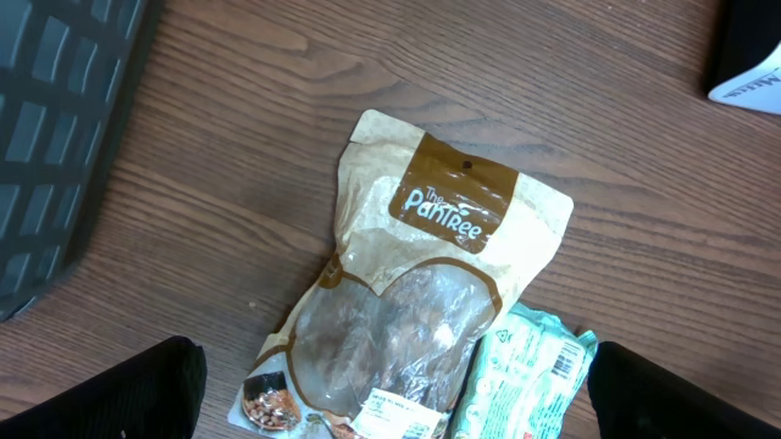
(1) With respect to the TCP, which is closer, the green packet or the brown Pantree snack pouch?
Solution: The brown Pantree snack pouch
